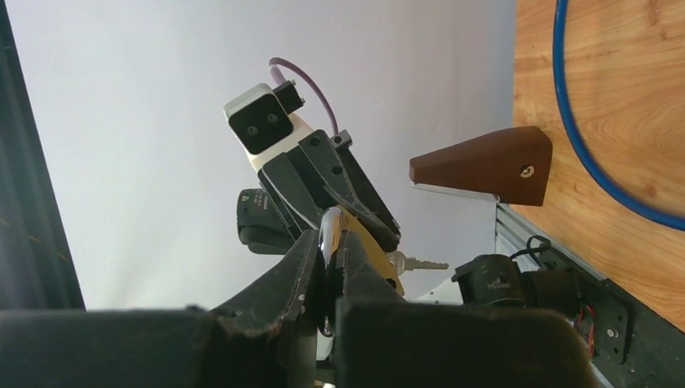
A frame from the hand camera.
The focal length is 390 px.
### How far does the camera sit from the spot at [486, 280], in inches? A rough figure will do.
19 inches

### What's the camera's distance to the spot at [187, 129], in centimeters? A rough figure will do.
77 centimeters

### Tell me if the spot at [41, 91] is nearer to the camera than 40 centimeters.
no

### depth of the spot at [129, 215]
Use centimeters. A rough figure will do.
82 centimeters

